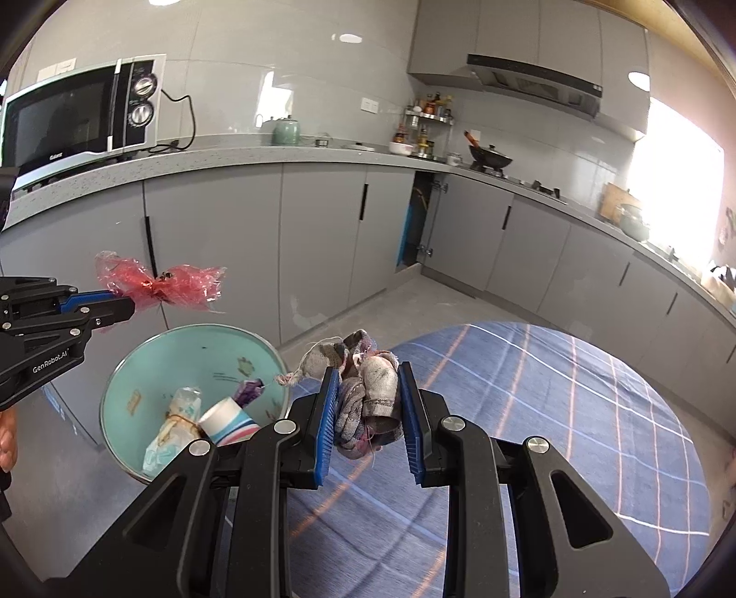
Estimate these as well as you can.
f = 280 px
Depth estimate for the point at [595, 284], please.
125.7 centimeters
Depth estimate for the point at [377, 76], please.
146.8 centimeters
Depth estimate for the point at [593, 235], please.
118.4 centimeters
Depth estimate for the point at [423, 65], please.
154.7 centimeters
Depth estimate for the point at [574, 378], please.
31.0 centimeters
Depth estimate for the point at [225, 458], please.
6.6 centimeters
